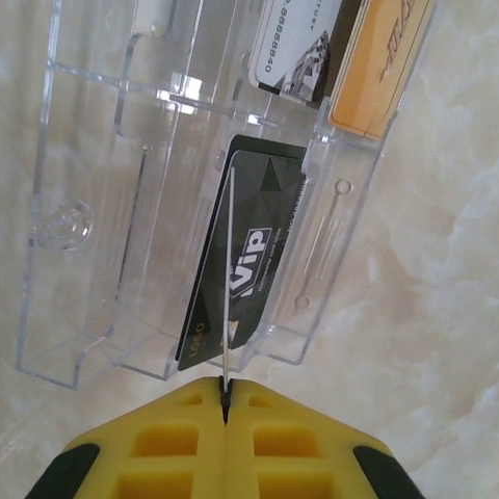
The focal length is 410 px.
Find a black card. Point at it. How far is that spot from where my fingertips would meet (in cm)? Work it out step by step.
Where the fingertips would meet: at (227, 402), depth ≈ 9.4 cm
Black card: at (257, 208), depth ≈ 14.7 cm
Ahead = object depth − fingertip depth = 14.7 − 9.4 = 5.3 cm
Right of the fingertips ≈ 1.1 cm
Down from the fingertips ≈ -5.0 cm
Total distance = √(ahead² + right² + down²) = √(5.3² + 1.1² + (-5.0)²) = 7.4 cm
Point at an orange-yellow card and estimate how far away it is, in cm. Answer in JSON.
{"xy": [382, 62], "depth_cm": 14.8}
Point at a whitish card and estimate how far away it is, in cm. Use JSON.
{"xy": [298, 52], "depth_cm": 12.9}
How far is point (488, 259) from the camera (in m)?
0.184
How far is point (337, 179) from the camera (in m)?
0.190
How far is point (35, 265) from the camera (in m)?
0.247
